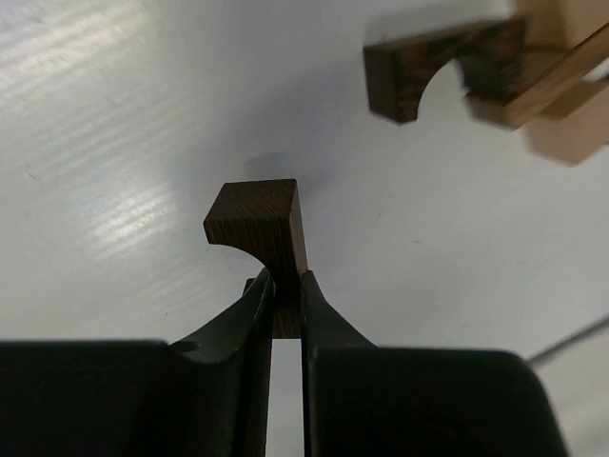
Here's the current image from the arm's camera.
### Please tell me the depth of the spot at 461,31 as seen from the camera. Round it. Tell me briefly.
The camera is 14 centimeters from the spot at 461,31.

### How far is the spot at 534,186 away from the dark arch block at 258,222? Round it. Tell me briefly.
roughly 18 centimeters

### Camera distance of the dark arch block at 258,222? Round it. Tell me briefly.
Depth: 12 centimeters.

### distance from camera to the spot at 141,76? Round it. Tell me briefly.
Somewhere near 15 centimeters.

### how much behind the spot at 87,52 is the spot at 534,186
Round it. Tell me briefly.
8 centimeters.

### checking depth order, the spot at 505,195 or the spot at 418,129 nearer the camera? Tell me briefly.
The spot at 418,129 is closest.

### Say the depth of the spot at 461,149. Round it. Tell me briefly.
Close to 20 centimeters.

